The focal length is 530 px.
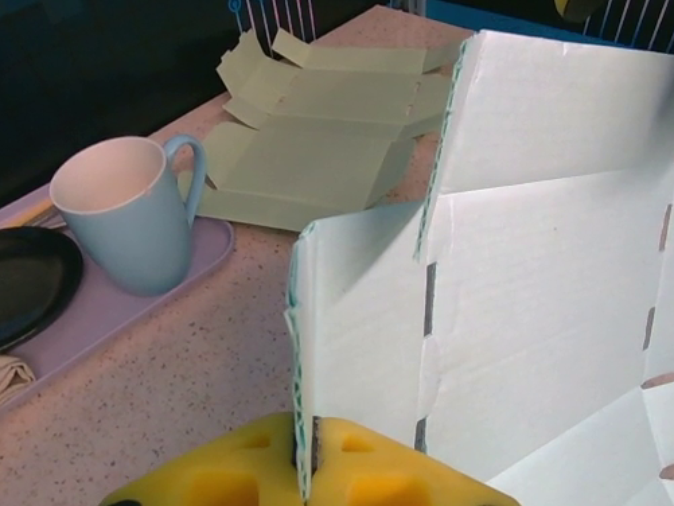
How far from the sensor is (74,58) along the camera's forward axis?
1.587ft

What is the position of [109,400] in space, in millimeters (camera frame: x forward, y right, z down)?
(352, -158, 102)

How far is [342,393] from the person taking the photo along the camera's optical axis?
0.368 ft

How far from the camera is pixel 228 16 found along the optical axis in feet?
1.92

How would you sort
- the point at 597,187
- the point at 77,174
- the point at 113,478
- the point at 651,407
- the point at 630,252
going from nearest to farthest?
the point at 597,187 < the point at 630,252 < the point at 651,407 < the point at 113,478 < the point at 77,174

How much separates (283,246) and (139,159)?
0.13 metres

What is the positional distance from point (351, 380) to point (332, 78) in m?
0.55

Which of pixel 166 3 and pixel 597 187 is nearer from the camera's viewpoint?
pixel 597 187

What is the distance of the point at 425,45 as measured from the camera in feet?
2.12

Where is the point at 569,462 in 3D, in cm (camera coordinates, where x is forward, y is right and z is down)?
(20.7, 9.0, 8.1)

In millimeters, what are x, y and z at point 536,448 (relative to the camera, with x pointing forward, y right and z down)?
(195, 72, 71)

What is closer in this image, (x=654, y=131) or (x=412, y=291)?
(x=412, y=291)

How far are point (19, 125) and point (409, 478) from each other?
532 mm

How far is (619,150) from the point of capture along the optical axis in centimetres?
17.4

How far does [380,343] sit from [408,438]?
0.120ft

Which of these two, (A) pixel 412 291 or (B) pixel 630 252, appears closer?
(A) pixel 412 291

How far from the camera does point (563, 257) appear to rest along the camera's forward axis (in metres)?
0.18

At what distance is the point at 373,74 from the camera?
24.02 inches

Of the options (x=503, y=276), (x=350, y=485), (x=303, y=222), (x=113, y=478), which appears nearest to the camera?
(x=350, y=485)

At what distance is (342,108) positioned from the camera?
0.57 metres

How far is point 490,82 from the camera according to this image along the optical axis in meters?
0.12

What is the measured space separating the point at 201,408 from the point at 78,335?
0.12 metres

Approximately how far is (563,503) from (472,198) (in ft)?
0.45
